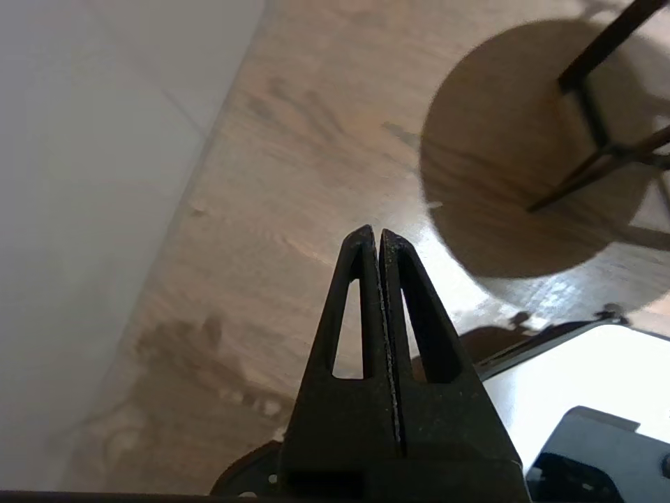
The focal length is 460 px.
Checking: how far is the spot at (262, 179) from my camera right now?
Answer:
83.5 centimeters.
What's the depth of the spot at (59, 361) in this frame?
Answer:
65.6 centimeters.
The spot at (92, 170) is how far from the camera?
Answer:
58.0 centimeters.
